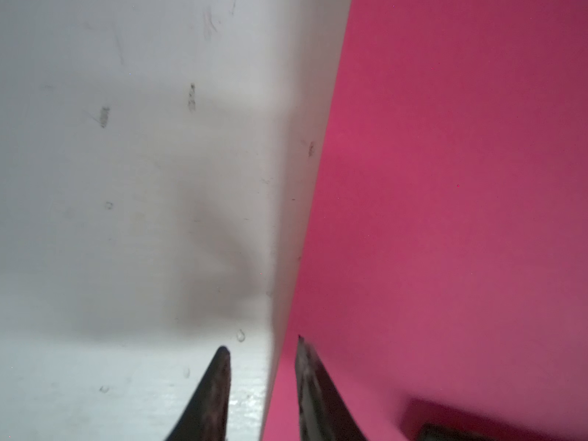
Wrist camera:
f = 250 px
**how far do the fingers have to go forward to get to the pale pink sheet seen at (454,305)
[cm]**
Something like 2.0 centimetres.

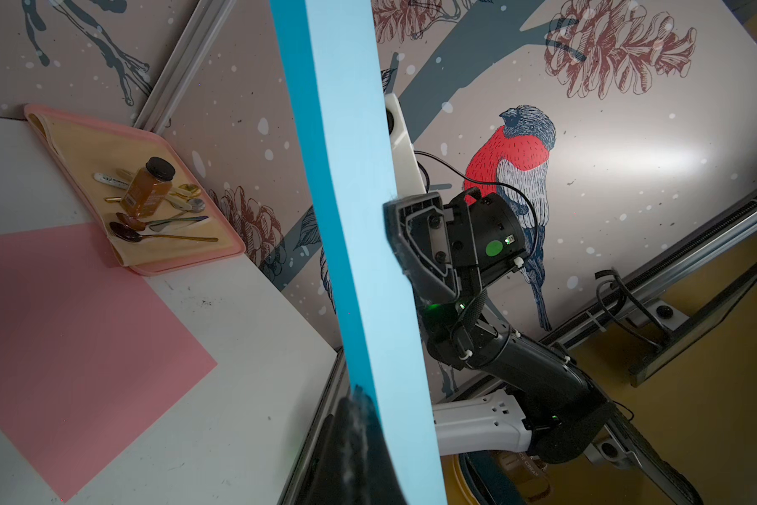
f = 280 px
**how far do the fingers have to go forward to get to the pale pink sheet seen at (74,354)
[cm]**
Something like 18.2 centimetres.

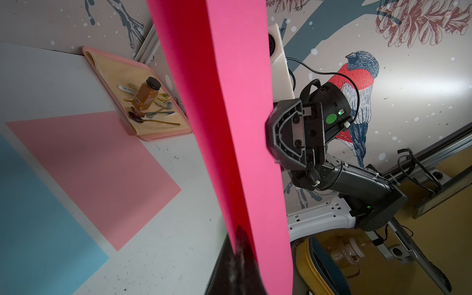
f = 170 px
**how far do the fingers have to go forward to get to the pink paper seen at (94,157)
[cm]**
Something like 25.8 centimetres.

